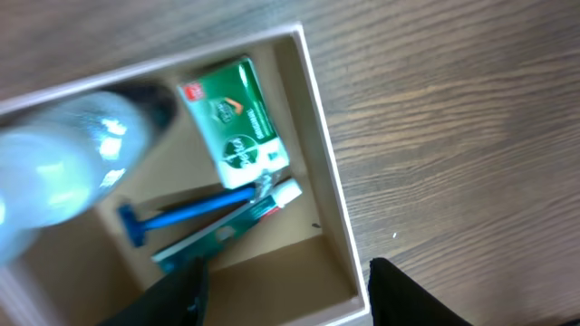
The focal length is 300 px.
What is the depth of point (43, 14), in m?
0.204
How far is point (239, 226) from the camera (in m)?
0.258
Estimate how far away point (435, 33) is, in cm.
25.5
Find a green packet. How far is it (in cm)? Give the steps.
Pixel: (222, 98)
Endpoints: (213, 71), (258, 176)
Size in the image = sqrt((258 - 213)^2 + (176 - 71)^2) = 114 px
Real size: about 8.6 cm
Distance from the camera = focal length * real size / size in the image = 300 * 8.6 / 114 = 22.6 cm
